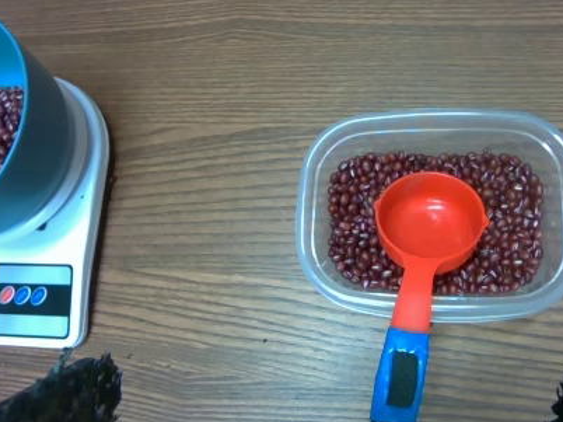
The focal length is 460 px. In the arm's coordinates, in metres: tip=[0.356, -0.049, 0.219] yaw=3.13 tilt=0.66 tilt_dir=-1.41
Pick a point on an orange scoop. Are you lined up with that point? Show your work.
Orange scoop: at (429, 206)
Where the gripper would land if lowered straight down: (383, 346)
Error right in the picture: about 0.028 m
Error up in the picture: about 0.085 m
Picture right, in the arm's axes = (cos(yaw), sin(yaw)) = (cos(3.13), sin(3.13)) = (-1.000, 0.012)
Picture up, in the arm's axes = (-sin(yaw), cos(yaw)) = (-0.012, -1.000)
Move = error right * picture right + error up * picture up = 0.028 * (-1.000, 0.012) + 0.085 * (-0.012, -1.000) = (-0.029, -0.085) m
Goal = tip + move = (0.356, -0.049) + (-0.029, -0.085) = (0.327, -0.134) m
Distance to move = sqrt((-0.029)^2 + (-0.085)^2) = 0.090 m
Lined up (within 0.02 m)? 0.090 >= 0.02, so no
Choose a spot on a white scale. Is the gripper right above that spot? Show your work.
White scale: at (0, 286)
Where the gripper would land if lowered straight down: (383, 346)
Error right in the picture: about -0.303 m
Error up in the picture: about 0.036 m
Picture right, in the arm's axes = (cos(yaw), sin(yaw)) = (cos(3.13), sin(3.13)) = (-1.000, 0.012)
Picture up, in the arm's axes = (-sin(yaw), cos(yaw)) = (-0.012, -1.000)
Move = error right * picture right + error up * picture up = -0.303 * (-1.000, 0.012) + 0.036 * (-0.012, -1.000) = (0.303, -0.040) m
Goal = tip + move = (0.356, -0.049) + (0.303, -0.040) = (0.659, -0.089) m
Distance to move = sqrt(0.303^2 + (-0.040)^2) = 0.306 m
Lined up (within 0.02 m)? 0.306 >= 0.02, so no
